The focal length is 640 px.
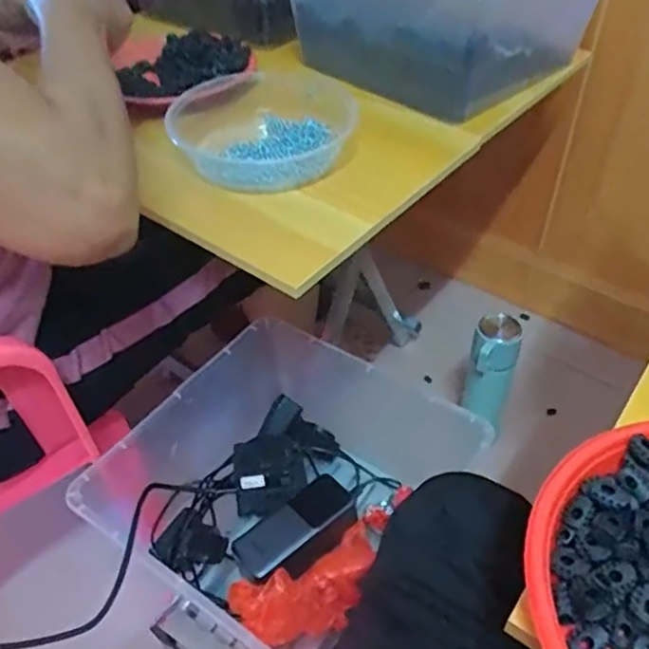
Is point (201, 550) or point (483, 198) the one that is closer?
point (201, 550)

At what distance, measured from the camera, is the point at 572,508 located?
38.5 centimetres

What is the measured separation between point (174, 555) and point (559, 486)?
1.357ft

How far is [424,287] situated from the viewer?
4.673 feet

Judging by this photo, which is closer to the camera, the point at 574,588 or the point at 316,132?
the point at 574,588

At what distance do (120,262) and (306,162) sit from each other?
0.680ft

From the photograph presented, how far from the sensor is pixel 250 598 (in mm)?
601

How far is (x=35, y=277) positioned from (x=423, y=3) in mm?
472

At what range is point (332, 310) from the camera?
3.034ft

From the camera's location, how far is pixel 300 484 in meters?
0.706

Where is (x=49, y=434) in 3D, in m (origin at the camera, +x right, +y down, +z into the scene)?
(-0.271, 0.108, 0.636)

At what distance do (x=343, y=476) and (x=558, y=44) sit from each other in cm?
56.9

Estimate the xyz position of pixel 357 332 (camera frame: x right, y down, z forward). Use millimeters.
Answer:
(56, 14, 1105)

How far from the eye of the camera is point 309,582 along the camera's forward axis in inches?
24.46

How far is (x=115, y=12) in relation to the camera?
0.590 meters

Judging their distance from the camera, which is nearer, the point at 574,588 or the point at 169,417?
the point at 574,588

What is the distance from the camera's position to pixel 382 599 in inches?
17.82

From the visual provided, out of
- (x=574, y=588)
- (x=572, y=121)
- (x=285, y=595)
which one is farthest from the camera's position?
(x=572, y=121)

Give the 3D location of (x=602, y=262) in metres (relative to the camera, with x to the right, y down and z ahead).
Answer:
(0.500, -0.112, 1.157)

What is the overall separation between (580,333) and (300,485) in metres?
0.777

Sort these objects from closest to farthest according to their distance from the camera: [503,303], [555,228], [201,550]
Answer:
[201,550] → [555,228] → [503,303]

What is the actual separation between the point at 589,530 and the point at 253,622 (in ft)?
1.116

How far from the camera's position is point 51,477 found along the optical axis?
2.215 ft
